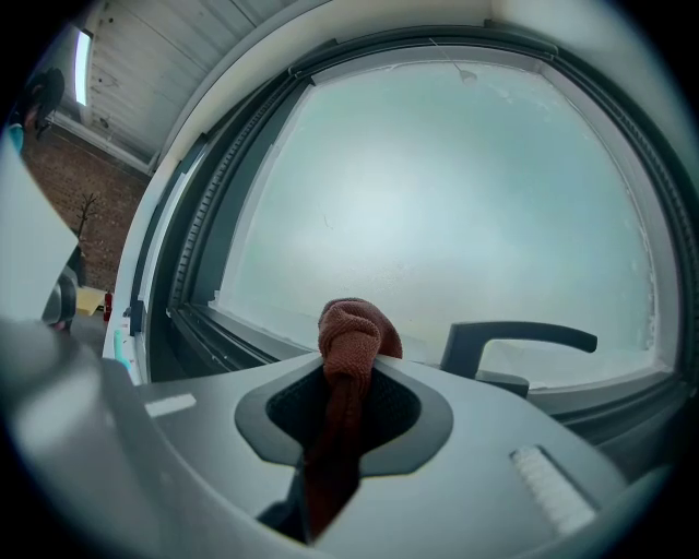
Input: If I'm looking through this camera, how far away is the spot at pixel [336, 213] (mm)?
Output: 207mm.
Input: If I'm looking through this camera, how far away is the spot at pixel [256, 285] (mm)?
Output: 236mm.
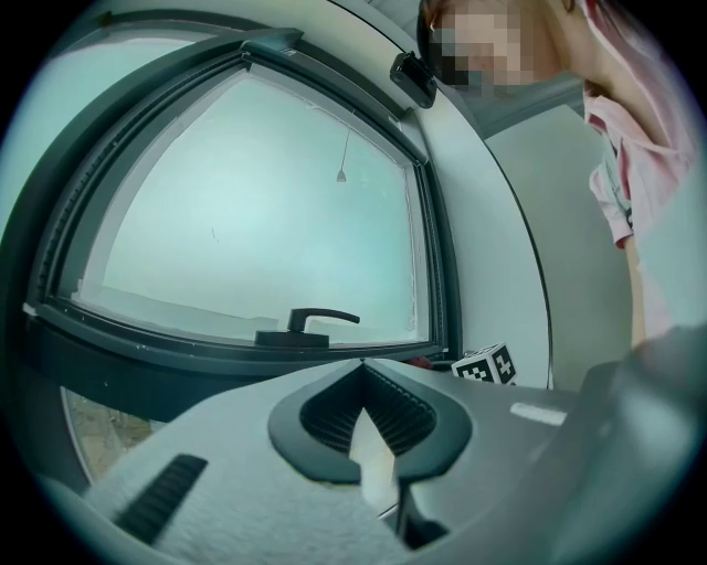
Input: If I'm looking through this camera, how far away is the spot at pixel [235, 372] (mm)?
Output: 149mm.
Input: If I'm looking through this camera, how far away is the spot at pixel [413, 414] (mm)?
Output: 63mm.
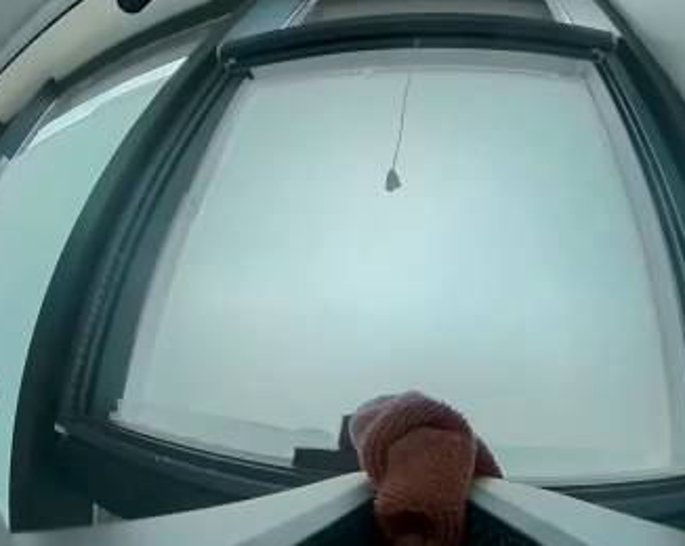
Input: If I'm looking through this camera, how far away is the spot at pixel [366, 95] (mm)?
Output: 609mm.
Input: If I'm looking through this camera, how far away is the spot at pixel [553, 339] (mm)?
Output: 314mm.
